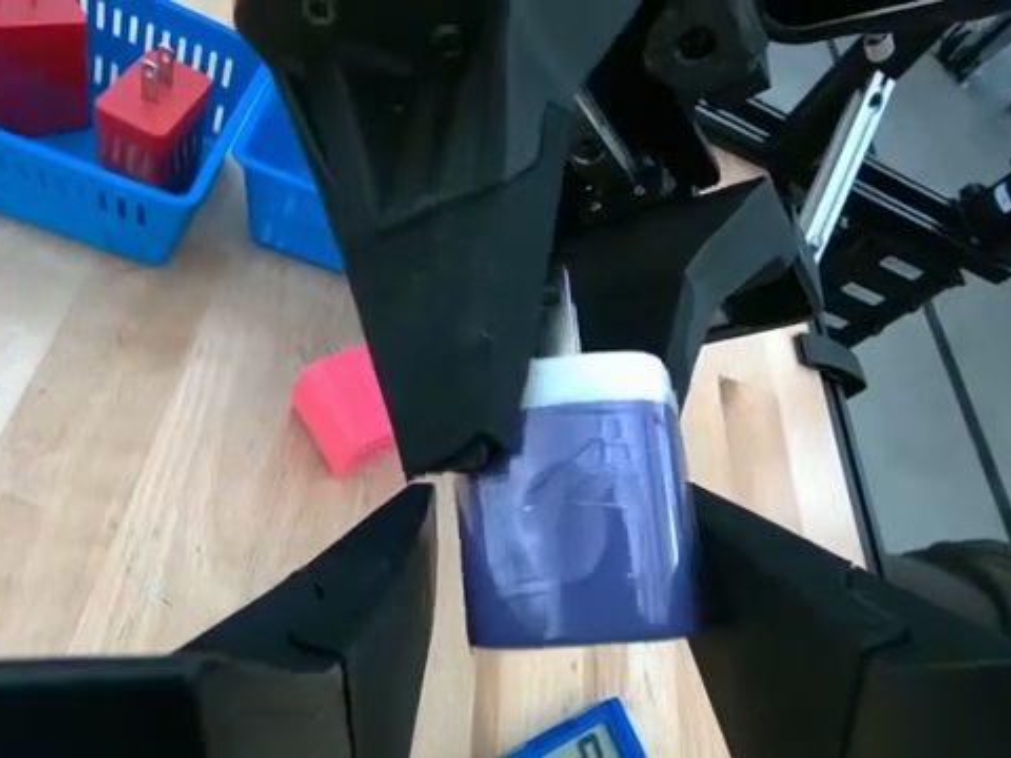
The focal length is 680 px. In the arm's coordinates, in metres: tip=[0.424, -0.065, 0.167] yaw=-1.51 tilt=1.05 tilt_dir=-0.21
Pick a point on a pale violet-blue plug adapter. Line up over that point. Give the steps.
Pale violet-blue plug adapter: pixel (571, 516)
Spot straight below the gripper: (305, 707)
Offset right in the picture ≈ -0.010 m (measured in the arm's xy plane; from this camera angle, the point appears right of the landing spot)
Offset up in the picture ≈ -0.013 m (measured in the arm's xy plane; from this camera angle, the point appears above the landing spot)
Picture right, in the arm's axes = (cos(yaw), sin(yaw)) = (cos(-1.51), sin(-1.51)) = (0.061, -0.998)
Picture up, in the arm's axes = (-sin(yaw), cos(yaw)) = (0.998, 0.061)
Move = offset right * picture right + offset up * picture up = -0.010 * (0.061, -0.998) + (-0.013) * (0.998, 0.061) = (-0.014, 0.009) m
Target = tip + move = (0.424, -0.065) + (-0.014, 0.009) = (0.410, -0.056) m
Distance to move = sqrt((-0.014)^2 + 0.009^2) = 0.017 m
Lined up to begin with (within 0.02 m)? 0.017 < 0.02, so yes
